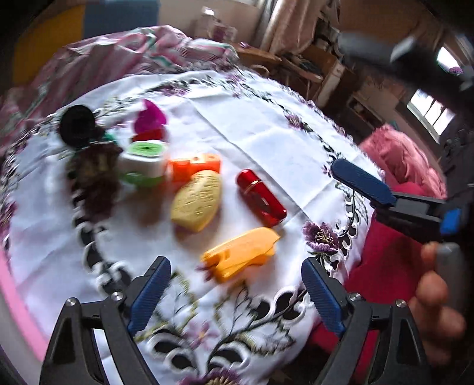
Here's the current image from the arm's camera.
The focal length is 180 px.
If this photo were rotated 180 degrees, which side of the magenta cup at (149, 118) would the red cylinder at (260, 197) be on: left or right? left
Suppose the robot spins its wrist half a turn around the camera's viewing axis. Would the red cylinder at (260, 197) then appear right or left of the magenta cup at (149, 118)? left
